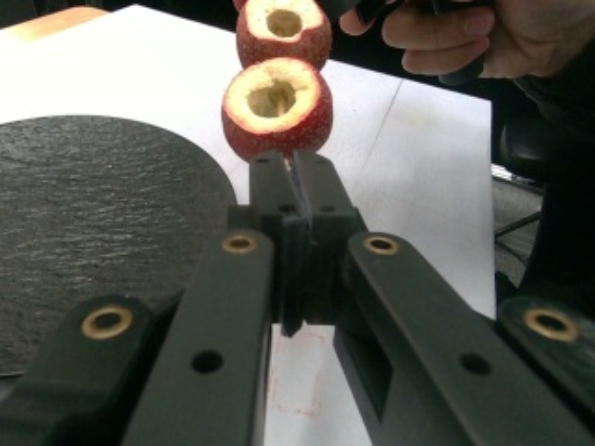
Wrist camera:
(1) Distance of the surface at 51,283 relative to the surface at 71,255? No need to be exact.
Solution: approximately 0.02m
(2) Distance of the surface at 579,249 relative to the surface at 532,363? No need to be exact.
Solution: approximately 0.44m
(3) Distance of the surface at 339,170 relative to the surface at 484,222? No need to be exact.
Solution: approximately 0.12m
(4) Hey, which is nearer the camera, the surface at 532,363 or the surface at 404,23?
Solution: the surface at 532,363
(5) Judging by depth only, is the surface at 71,255 nearer to the viewer than the surface at 339,170? (yes/no)
Solution: yes
(6) In terms of distance to the camera, which is greater: the surface at 51,283 or the surface at 484,222?
Solution: the surface at 484,222
